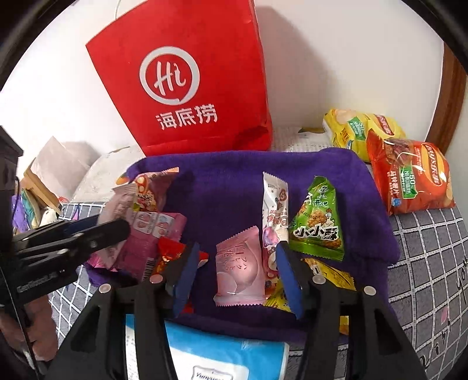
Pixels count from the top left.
### For a 2 cm opening, is the pink peach packet at (239, 271) narrow enough? Write 1 for yes and 0 for no.
0

### Can you tell me whether the yellow packet at (347, 127) or the pink peach packet at (239, 271) is closer to the camera?
The pink peach packet

